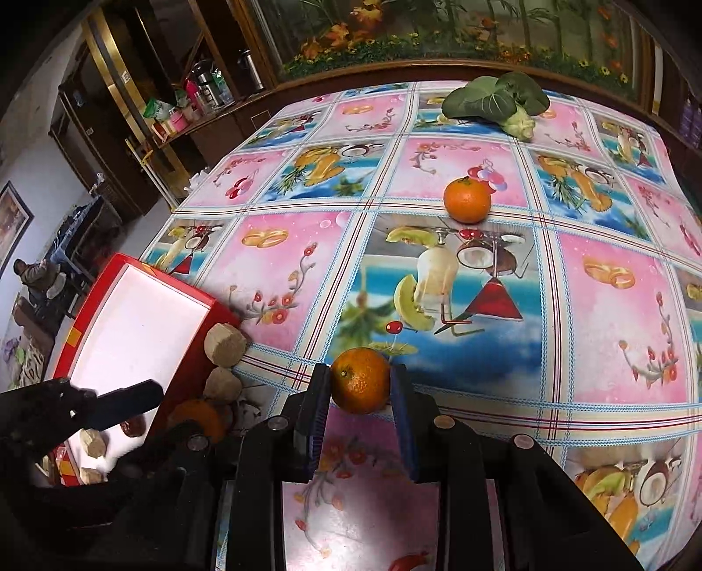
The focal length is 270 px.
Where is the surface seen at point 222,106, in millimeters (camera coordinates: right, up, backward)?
(-784, 1126, -1110)

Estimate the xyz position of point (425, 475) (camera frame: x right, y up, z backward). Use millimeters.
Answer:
(20, -51, -66)

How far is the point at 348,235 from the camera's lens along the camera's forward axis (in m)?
0.205

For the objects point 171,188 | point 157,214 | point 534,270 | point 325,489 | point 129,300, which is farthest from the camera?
point 157,214

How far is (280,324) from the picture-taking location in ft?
0.575

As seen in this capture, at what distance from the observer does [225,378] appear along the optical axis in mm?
147

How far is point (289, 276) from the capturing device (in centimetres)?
19.7

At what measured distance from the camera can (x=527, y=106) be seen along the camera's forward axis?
0.231m

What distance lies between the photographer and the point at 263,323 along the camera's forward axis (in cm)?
17.9

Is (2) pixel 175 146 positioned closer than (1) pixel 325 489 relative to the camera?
No

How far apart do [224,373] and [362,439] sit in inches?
3.60

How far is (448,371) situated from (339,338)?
0.216 feet

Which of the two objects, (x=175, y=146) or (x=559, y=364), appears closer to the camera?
(x=559, y=364)

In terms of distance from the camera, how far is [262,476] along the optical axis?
0.186 ft

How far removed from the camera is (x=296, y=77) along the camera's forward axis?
0.963 metres

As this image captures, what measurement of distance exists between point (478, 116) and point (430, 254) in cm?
28.1

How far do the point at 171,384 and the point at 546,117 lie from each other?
0.516 m

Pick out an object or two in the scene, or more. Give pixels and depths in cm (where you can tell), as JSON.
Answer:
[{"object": "tangerine", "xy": [361, 385], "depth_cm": 11.5}, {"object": "counter", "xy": [614, 308]}, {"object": "leafy green vegetable", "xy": [496, 103], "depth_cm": 22.6}, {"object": "dark red date", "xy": [133, 426]}]
